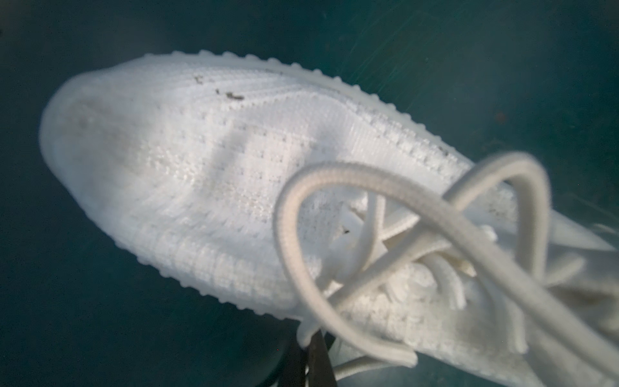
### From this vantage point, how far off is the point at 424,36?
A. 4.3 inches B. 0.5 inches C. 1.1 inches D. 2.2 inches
A.

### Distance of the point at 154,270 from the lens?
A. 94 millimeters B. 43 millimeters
A.

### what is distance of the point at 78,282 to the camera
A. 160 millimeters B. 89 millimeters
B.

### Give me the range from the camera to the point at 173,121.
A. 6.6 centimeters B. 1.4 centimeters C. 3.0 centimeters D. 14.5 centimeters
A.

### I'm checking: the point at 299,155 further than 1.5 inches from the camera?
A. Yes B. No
A.

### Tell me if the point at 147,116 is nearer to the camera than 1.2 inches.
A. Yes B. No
B.

